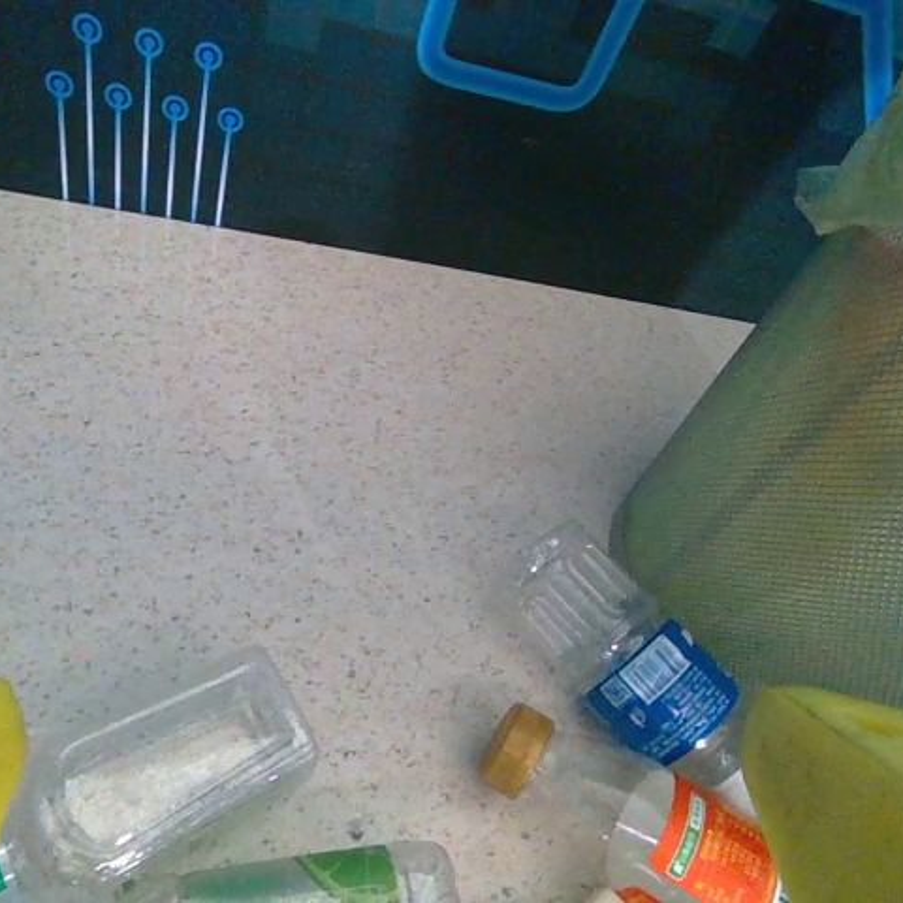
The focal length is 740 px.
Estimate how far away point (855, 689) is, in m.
0.327
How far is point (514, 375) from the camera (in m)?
0.542
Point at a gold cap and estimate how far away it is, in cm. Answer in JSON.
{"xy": [523, 734], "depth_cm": 32.6}
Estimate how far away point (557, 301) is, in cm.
61.5
